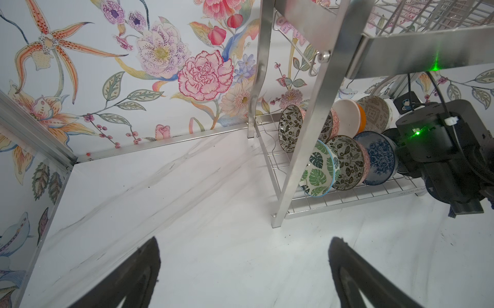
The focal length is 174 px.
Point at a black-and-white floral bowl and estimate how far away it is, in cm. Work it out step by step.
Pixel: (347, 162)
Endpoints: (345, 136), (353, 187)
Apparent span = √((353 − 345)² + (187 − 136)²) = 52 px
Actual span ≈ 10.3 cm
Depth = focal length × actual span ÷ apparent span = 174 × 10.3 ÷ 52 = 34.5 cm
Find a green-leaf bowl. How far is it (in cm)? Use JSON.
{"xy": [317, 173], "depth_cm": 39.6}
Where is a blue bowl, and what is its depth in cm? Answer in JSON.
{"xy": [379, 157], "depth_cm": 41.5}
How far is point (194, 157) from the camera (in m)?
0.500
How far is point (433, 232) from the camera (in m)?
0.382
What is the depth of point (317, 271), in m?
0.337
